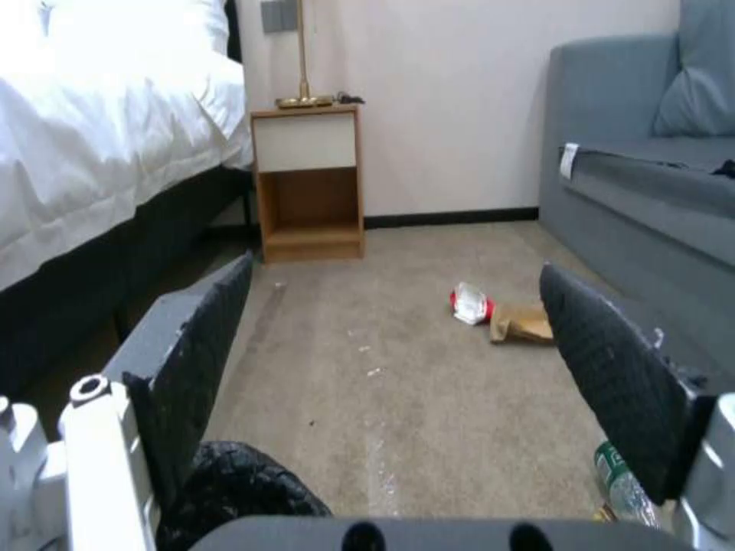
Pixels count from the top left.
From where the picture was taken, the surface at x=710, y=221 is about 0.80 m away.
The distance between the lens and the surface at x=442, y=399 is 0.81 m.
In this image, the depth of the surface at x=622, y=40 is roughly 1.44 m.
